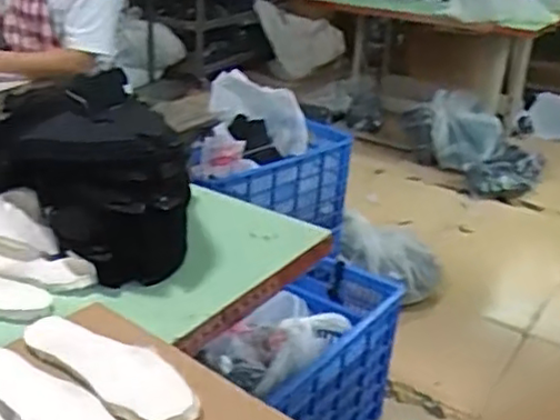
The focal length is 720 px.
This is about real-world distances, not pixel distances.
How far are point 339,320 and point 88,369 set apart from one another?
0.869 meters

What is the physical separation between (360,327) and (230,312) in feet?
1.981

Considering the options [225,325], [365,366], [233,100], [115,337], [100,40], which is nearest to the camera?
[115,337]

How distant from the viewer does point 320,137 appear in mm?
2251

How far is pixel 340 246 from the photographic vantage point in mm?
2268

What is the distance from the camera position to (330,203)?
215.4 cm

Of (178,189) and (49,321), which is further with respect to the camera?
(178,189)

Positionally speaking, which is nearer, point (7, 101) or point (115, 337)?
point (115, 337)

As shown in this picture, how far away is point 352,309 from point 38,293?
928 millimetres

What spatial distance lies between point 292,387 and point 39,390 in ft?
2.212

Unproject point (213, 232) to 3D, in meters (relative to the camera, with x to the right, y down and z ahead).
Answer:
(-0.115, 0.040, 1.248)

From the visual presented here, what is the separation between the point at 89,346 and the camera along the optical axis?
0.913 m

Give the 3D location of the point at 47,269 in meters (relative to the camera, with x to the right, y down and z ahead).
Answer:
(-0.351, 0.090, 1.067)

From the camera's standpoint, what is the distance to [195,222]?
1244 mm

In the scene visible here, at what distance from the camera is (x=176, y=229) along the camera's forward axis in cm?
106.4

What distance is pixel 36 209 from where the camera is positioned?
117.6 cm

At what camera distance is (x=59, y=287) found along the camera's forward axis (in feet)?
3.453

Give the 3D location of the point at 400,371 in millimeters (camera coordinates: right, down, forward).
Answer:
(394, 531, 2374)

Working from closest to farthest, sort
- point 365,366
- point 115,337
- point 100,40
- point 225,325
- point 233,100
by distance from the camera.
point 115,337 → point 225,325 → point 365,366 → point 100,40 → point 233,100

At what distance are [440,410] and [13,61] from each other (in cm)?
142.3

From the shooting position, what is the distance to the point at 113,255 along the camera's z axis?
1063 millimetres

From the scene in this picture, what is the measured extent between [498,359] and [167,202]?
5.247ft

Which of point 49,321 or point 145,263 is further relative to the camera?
point 145,263
